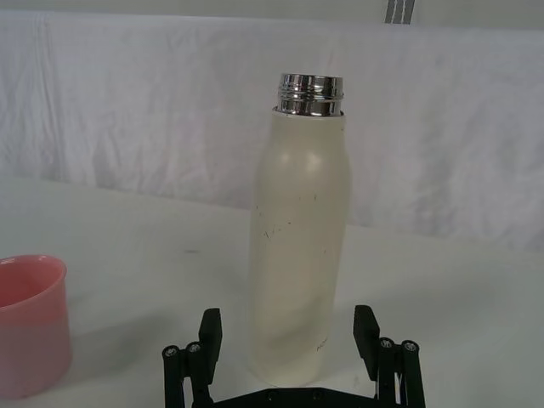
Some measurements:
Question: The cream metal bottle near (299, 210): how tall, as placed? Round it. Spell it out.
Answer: twenty-two centimetres

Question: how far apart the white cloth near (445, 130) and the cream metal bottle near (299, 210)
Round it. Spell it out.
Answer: forty-four centimetres

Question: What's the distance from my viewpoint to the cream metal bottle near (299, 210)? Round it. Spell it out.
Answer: twenty centimetres

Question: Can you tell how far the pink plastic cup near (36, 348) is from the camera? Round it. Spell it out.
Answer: twenty-three centimetres

